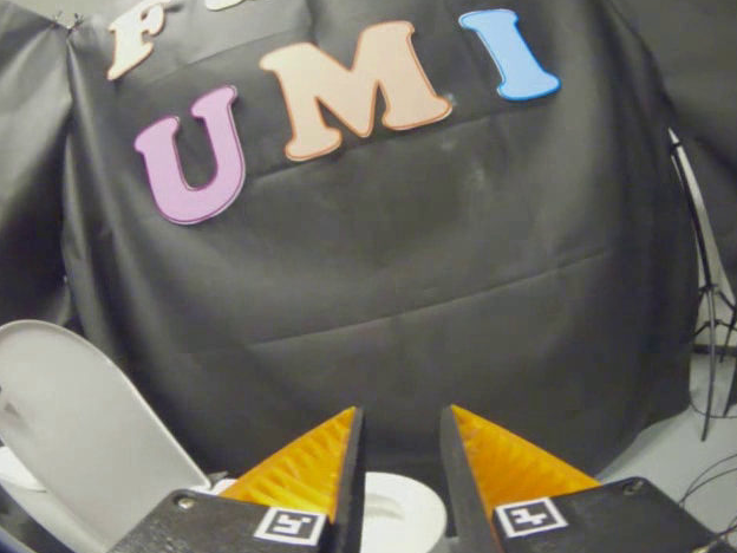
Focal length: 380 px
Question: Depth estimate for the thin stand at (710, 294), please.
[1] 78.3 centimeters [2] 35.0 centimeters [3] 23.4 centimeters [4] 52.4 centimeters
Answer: [1]

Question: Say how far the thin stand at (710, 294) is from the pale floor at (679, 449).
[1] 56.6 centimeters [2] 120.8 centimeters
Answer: [1]

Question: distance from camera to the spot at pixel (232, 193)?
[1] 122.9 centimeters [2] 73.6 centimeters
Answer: [2]

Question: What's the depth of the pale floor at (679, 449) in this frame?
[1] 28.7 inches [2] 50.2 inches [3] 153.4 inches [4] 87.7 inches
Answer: [1]

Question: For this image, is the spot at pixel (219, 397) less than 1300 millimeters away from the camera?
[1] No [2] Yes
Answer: [2]

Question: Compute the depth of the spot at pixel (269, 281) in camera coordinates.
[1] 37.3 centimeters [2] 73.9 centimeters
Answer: [2]

